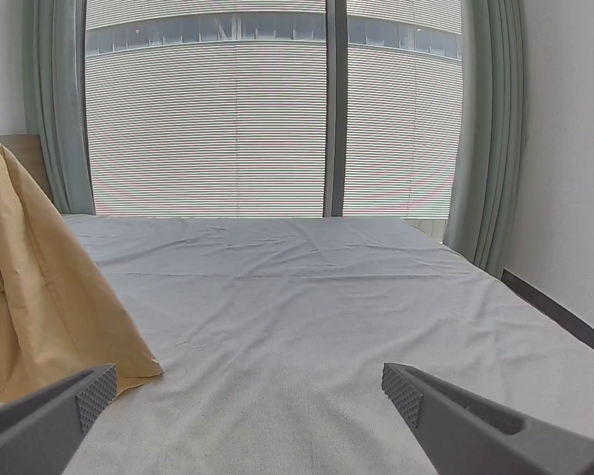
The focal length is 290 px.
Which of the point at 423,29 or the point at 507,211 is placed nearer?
the point at 423,29

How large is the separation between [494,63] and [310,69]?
102.2 cm

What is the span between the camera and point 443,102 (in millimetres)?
1437

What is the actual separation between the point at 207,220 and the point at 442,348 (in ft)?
3.687

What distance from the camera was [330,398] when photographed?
0.426 metres

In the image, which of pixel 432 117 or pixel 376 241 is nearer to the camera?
pixel 376 241

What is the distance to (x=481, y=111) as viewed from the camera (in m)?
1.347

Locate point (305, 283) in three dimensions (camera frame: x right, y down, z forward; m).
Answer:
(0.026, 0.126, 0.801)

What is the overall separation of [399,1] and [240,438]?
1901 mm

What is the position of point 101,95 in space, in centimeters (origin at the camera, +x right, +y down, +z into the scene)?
(-106.4, -79.1, 125.2)

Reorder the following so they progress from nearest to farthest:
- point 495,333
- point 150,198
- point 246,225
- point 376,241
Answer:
point 495,333, point 376,241, point 246,225, point 150,198

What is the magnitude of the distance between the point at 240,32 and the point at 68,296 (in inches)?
59.09

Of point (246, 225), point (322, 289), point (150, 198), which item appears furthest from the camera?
point (150, 198)

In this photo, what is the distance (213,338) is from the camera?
54.9 centimetres

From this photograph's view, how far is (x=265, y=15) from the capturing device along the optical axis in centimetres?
127.8

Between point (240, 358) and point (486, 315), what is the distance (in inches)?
23.32

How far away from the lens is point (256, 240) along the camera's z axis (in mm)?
1115

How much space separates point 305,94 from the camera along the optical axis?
1.445m

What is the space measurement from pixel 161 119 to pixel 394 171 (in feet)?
4.228

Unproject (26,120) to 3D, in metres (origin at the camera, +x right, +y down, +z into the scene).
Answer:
(-1.475, -0.646, 1.085)

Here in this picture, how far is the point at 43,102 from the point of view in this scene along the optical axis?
41.55 inches

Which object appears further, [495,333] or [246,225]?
[246,225]

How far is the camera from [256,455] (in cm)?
32.5
